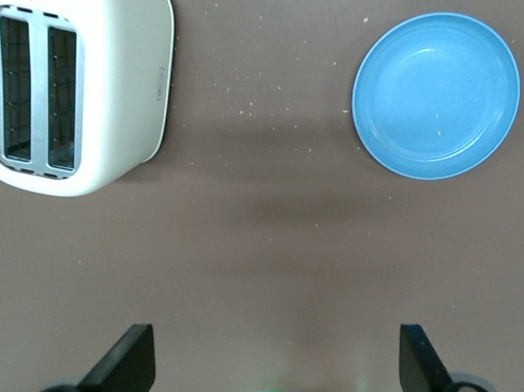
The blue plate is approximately 19.8 cm in width.
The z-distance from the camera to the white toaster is 37.7 cm.
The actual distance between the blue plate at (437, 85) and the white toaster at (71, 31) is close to 39.9 cm.
